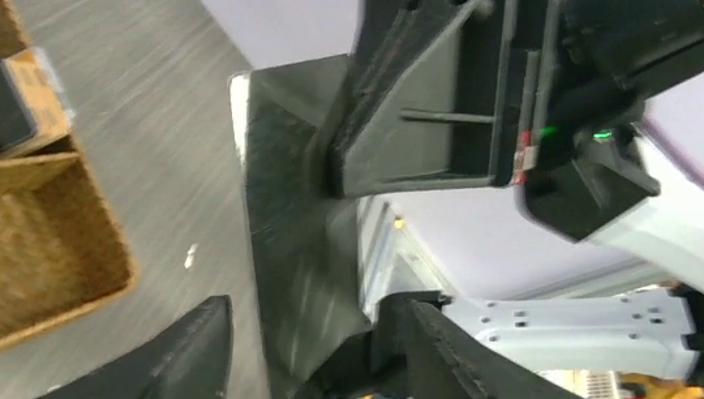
Query: Which is the far one, the spot at (614, 144) or the spot at (506, 206)?
Result: The spot at (506, 206)
Query: What's the range from the camera to the spot at (256, 387)?
Result: 50.3cm
Query: How far does the camera sit from the spot at (377, 180)?
Result: 17.1cm
Query: Can you tell how far the spot at (4, 248) is from the camera?
Result: 37.5cm
Query: What distance separates the spot at (548, 176) from the camera?
Result: 30.0cm
Query: Report the point-to-point distance between the spot at (256, 387) and the spot at (4, 248).
Result: 24.3cm
Query: From this vantage point, how far off is the spot at (685, 300)?
Result: 45.5cm
